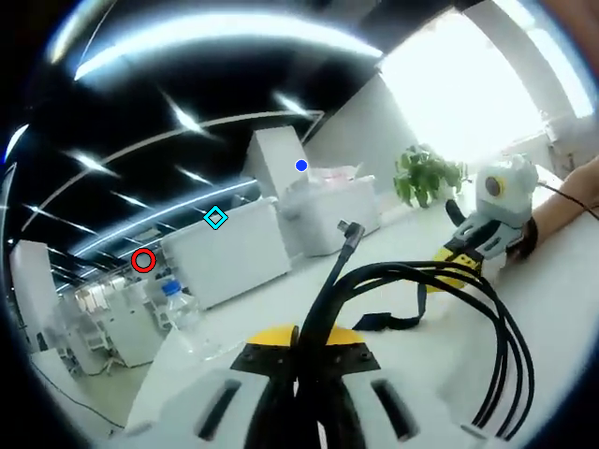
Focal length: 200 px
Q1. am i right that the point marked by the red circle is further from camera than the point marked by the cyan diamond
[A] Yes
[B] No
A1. [A] Yes

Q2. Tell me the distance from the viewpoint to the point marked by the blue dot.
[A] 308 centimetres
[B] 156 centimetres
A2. [A] 308 centimetres

